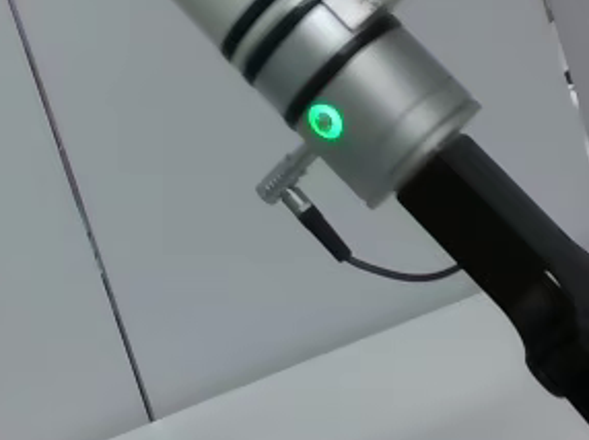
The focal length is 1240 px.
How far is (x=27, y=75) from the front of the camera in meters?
0.866

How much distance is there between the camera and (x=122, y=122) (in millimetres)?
888

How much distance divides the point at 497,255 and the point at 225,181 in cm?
47.1

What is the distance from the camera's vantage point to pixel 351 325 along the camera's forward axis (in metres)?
0.956

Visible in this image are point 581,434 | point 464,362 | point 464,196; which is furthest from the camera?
point 464,362

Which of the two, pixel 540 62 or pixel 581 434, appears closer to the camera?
pixel 581 434

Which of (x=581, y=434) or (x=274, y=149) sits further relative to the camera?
(x=274, y=149)

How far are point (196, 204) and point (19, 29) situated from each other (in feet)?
0.587

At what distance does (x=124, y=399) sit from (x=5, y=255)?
0.453 ft

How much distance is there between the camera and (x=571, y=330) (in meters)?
0.452

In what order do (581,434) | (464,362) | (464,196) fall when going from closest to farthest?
(464,196)
(581,434)
(464,362)

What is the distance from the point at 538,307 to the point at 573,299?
1.3 centimetres

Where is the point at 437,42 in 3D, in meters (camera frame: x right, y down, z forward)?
(0.109, -0.136, 0.951)

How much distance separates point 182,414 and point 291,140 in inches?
8.49

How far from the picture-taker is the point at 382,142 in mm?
459

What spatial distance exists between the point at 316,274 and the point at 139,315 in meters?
0.137

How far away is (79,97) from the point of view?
87.8cm

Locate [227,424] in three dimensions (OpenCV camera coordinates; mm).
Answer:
(-46, 140, 861)

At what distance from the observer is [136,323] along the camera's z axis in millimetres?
910

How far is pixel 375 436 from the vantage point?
0.753 metres

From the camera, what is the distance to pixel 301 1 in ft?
1.527

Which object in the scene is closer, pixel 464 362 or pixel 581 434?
pixel 581 434

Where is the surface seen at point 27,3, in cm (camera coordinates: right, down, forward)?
(-18.6, -15.2, 85.9)
